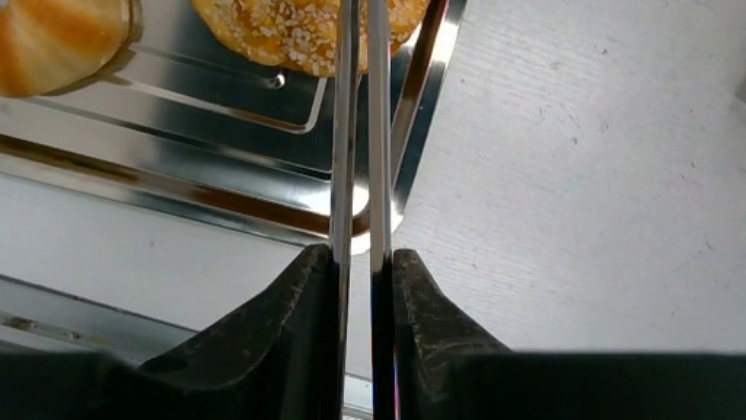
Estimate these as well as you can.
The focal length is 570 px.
gripper to the silver tray at (197, 133): go left or go right? -> Confirmed: left.
How far do the fingertips need to slide left or right to match up with the golden curved croissant at (61, 26), in metres? -> Approximately 0.153 meters left.
Camera distance of the silver tray at (197, 133), in metres? -> The camera is 0.332 meters from the silver tray at (197, 133).
How far ahead, along the approach direction, is the golden curved croissant at (61, 26) from the gripper fingers, in metres? -> Approximately 0.157 meters.
